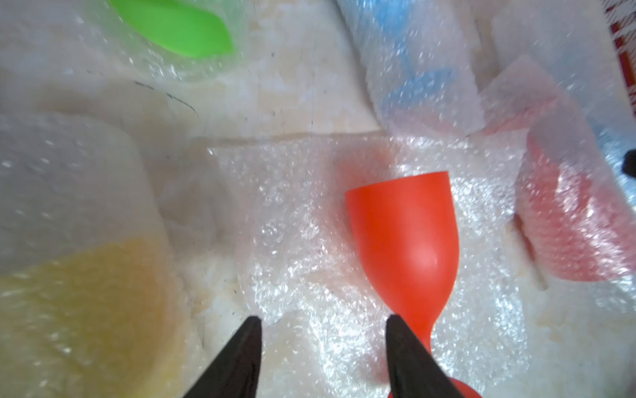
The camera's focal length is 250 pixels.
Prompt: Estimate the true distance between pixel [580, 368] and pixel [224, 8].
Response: Approx. 50.4 centimetres.

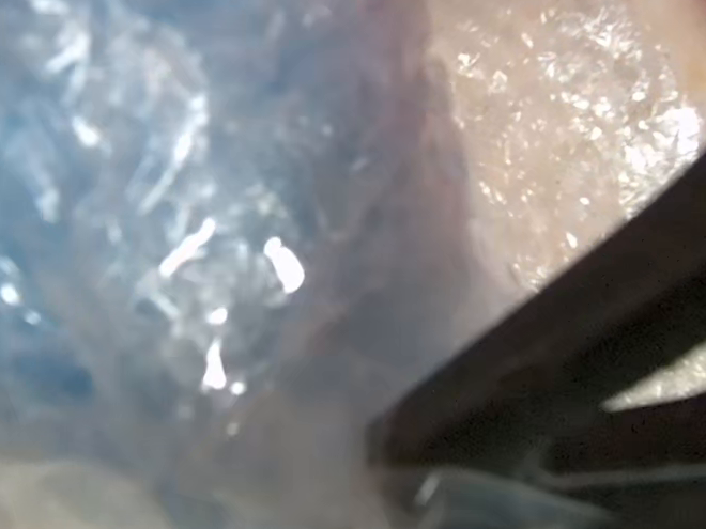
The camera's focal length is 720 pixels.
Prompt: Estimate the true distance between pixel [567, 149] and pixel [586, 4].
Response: Approx. 3.8 centimetres.

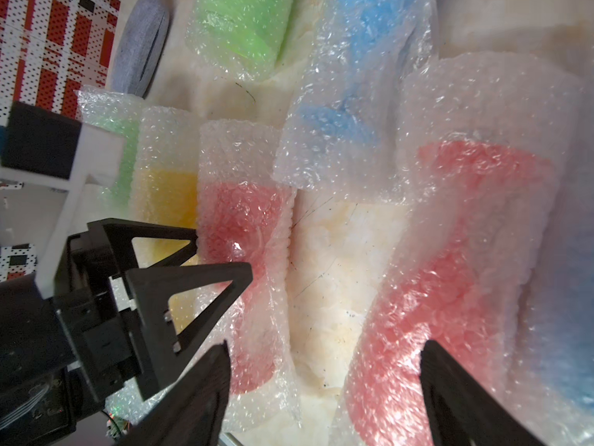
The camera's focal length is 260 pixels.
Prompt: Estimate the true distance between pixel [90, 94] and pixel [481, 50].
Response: Approx. 42.0 centimetres.

